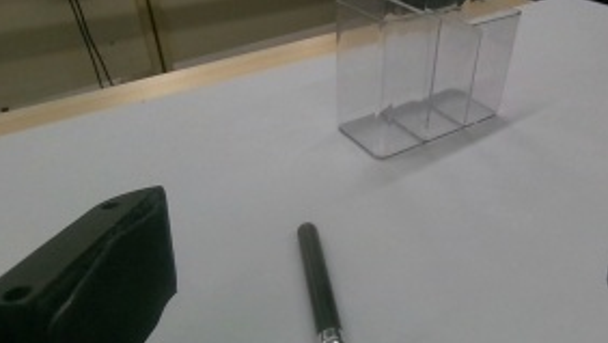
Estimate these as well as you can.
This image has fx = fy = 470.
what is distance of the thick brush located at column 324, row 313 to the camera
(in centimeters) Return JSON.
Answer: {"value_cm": 22.0}
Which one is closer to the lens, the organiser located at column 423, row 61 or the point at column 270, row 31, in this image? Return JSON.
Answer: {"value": "organiser located at column 423, row 61"}
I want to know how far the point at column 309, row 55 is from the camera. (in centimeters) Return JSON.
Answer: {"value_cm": 55.3}
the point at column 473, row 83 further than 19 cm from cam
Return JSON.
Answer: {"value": true}
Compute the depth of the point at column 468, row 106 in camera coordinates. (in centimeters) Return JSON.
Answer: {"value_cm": 34.9}
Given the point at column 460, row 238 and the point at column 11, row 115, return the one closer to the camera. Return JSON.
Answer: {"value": "point at column 460, row 238"}
